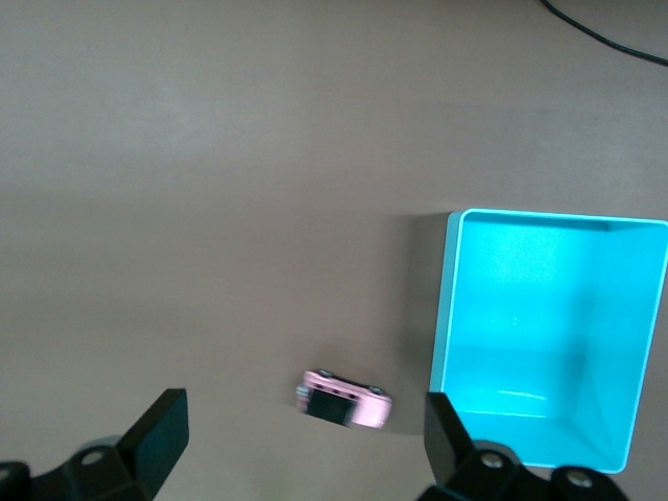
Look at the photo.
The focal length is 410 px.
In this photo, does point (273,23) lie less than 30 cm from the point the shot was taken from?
no
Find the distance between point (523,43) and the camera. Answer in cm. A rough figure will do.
~51 cm
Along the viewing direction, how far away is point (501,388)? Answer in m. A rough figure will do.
~0.59 m
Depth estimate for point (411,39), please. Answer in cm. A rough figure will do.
~51 cm
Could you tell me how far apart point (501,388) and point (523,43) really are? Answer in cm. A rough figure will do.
~47 cm
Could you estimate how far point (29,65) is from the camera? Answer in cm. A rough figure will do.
~54 cm
